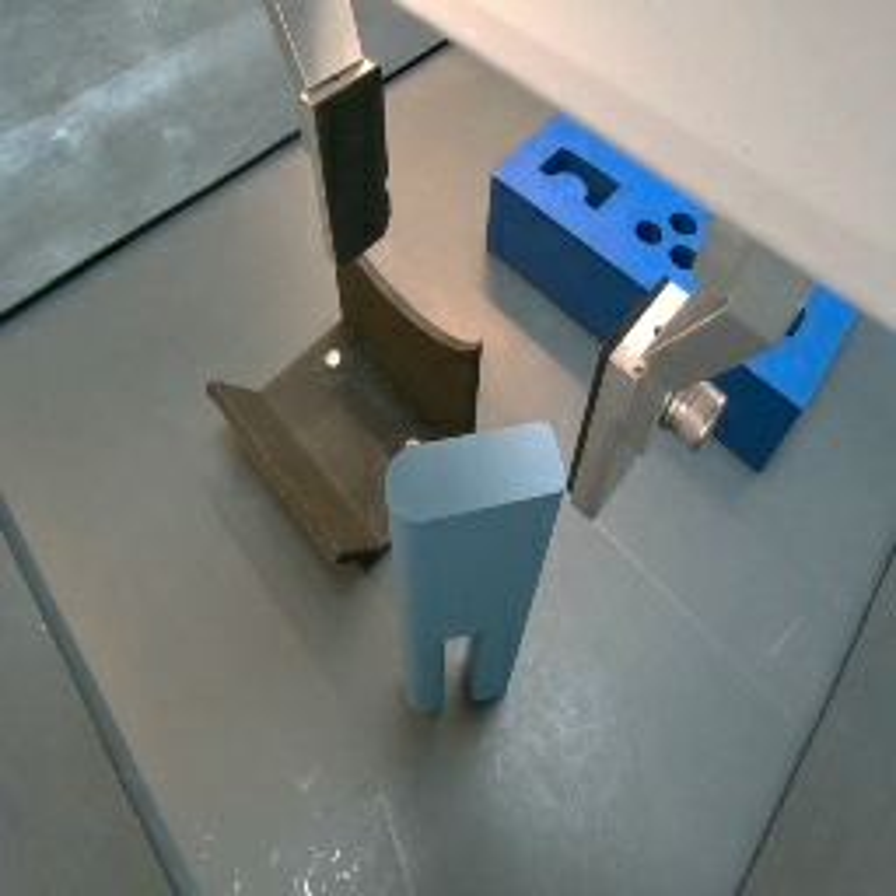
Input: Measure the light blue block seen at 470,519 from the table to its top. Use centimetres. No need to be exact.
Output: I'd say 15 cm.
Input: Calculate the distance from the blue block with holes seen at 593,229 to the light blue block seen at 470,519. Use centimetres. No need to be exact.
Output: My estimate is 26 cm.
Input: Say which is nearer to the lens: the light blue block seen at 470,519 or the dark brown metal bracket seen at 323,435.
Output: the light blue block
